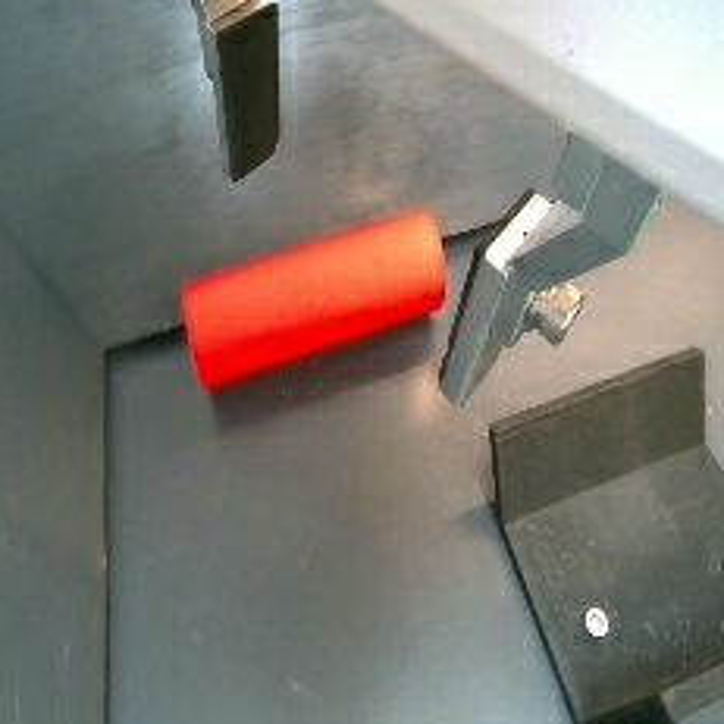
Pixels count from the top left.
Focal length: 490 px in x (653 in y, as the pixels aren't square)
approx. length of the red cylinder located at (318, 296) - 14.8 cm
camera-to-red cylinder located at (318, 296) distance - 27.8 cm
